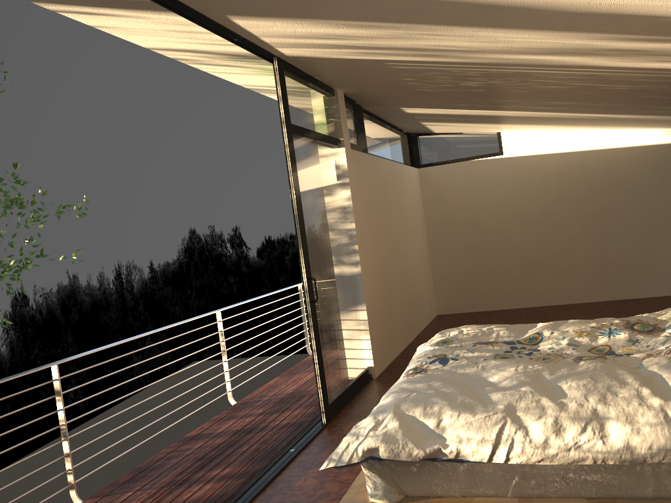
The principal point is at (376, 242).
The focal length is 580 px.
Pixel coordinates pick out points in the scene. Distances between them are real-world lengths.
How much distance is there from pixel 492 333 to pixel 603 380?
1174 mm

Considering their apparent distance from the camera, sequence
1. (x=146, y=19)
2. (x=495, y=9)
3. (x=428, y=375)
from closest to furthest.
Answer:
(x=428, y=375)
(x=495, y=9)
(x=146, y=19)

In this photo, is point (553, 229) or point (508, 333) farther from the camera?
point (553, 229)

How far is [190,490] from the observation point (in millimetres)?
3103

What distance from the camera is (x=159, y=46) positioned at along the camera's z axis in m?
3.71

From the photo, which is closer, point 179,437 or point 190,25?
point 190,25

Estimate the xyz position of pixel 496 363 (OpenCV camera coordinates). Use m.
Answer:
(0.54, 0.54, 2.59)

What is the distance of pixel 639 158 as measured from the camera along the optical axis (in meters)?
6.97

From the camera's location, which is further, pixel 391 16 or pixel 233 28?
pixel 233 28

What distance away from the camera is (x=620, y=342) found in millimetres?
2708

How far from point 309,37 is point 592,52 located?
1.73 m

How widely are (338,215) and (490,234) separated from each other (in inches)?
134

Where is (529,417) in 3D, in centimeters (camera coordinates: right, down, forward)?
(54, 61, 204)

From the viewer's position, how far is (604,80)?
4.35 meters

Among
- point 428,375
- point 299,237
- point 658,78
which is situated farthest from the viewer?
point 658,78

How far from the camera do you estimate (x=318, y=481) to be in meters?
3.03

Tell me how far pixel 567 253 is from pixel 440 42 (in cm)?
453

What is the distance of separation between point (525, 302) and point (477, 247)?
0.94 meters

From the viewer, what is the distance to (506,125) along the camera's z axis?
6.85 m

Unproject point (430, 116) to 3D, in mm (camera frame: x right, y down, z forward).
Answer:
(587, -1370, 6266)

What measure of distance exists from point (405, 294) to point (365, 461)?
4.21 m

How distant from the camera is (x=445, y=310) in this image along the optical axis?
774 centimetres

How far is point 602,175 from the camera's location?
23.3ft
